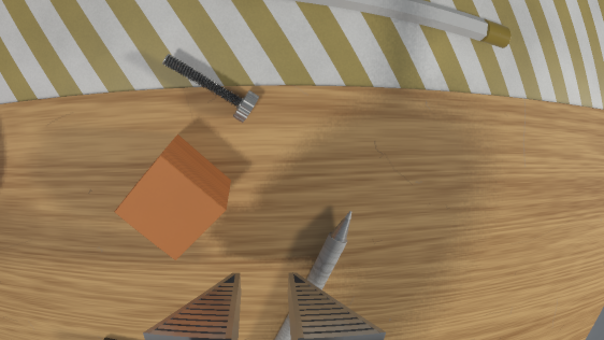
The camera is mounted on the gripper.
The along-axis distance from the fingertips to pixel (x=129, y=54) works out to 2 cm.
The lateral shift required before the jaws line up with the pencil @ (x=349, y=0) is 3 cm to the right.
The gap from the gripper tips to the bolt is around 9 cm.
On the wrist cam picture, the cube @ (x=176, y=198) is away from where the fingers aim, vertically, by 4 cm up.
Lining the jaws up with pixel (x=205, y=124) requires a translation of 2 cm to the left and 6 cm up.
Compared with the fingertips, the cube @ (x=176, y=198) sits off to the side by 3 cm to the left.
Straight-line range from the fingertips to the pen @ (x=320, y=270): 3 cm.
